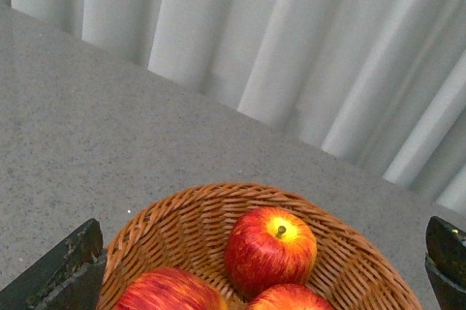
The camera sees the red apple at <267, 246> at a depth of 0.288 m.
